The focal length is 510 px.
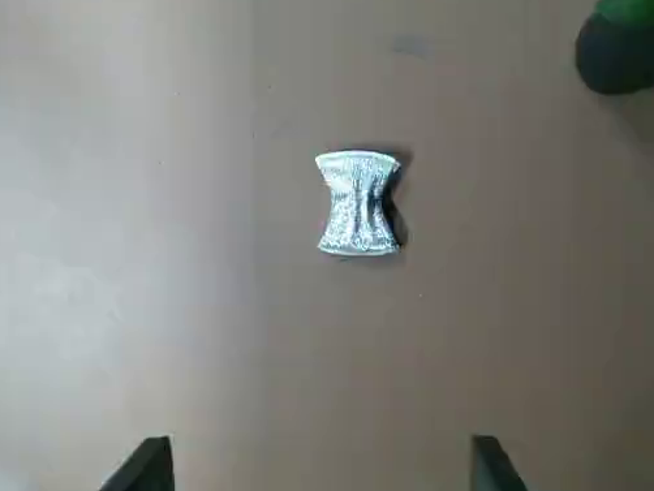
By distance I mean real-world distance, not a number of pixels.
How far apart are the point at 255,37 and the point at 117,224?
276 millimetres

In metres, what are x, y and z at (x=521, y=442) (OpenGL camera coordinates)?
(0.253, -0.256, -0.631)

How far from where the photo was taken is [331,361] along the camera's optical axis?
633 millimetres

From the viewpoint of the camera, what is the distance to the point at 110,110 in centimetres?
60.5

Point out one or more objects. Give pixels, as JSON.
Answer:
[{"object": "shiny silver-grey bow-tie-shaped sponge cloth", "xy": [360, 203]}]

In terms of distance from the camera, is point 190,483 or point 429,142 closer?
point 429,142

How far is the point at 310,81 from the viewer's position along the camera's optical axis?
1.910 feet

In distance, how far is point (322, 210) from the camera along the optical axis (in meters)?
0.60

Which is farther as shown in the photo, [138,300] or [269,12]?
[138,300]

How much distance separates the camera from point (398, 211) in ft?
1.96

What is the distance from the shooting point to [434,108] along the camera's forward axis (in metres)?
0.58

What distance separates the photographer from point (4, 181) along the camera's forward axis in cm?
62.8

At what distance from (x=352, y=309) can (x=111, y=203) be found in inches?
12.52

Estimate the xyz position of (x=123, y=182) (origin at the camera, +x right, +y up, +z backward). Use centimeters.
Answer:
(-24.3, 7.4, -61.7)

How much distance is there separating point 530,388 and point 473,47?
41.8 cm

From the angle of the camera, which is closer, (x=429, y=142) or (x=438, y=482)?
(x=429, y=142)

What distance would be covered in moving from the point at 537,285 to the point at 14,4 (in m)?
0.69

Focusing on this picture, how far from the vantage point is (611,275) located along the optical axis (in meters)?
0.59
